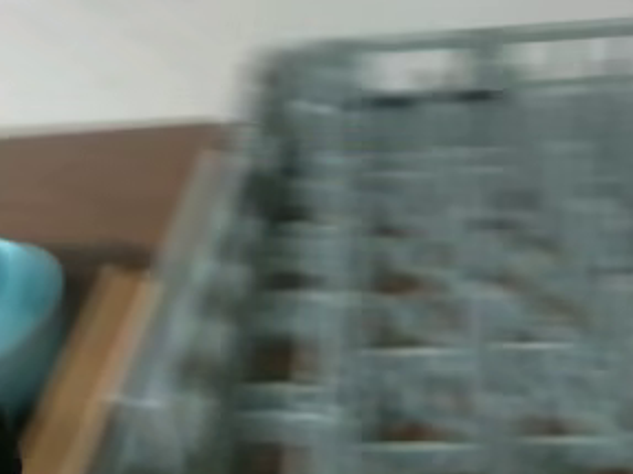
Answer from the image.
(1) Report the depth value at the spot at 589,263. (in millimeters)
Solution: about 383 mm
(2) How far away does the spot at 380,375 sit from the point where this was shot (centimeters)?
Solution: about 33.0 cm
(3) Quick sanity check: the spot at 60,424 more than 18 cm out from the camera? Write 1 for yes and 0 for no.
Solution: 1
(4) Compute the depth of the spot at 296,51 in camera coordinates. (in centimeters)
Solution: about 47.3 cm
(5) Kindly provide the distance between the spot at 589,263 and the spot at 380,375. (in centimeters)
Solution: about 13.9 cm
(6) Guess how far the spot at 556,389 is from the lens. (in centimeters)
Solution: about 30.8 cm
